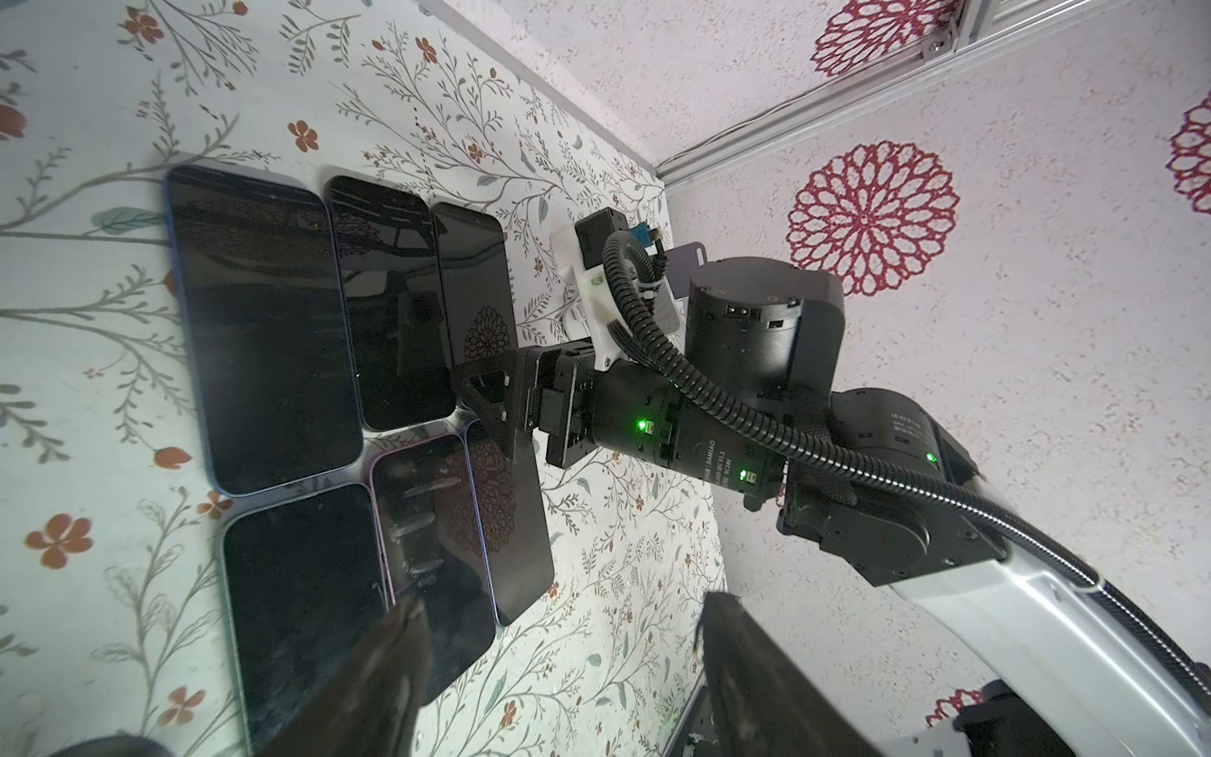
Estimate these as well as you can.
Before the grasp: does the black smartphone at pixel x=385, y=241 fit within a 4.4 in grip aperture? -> yes
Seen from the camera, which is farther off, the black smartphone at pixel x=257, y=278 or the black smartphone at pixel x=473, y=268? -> the black smartphone at pixel x=473, y=268
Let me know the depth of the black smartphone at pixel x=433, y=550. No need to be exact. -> 11 in
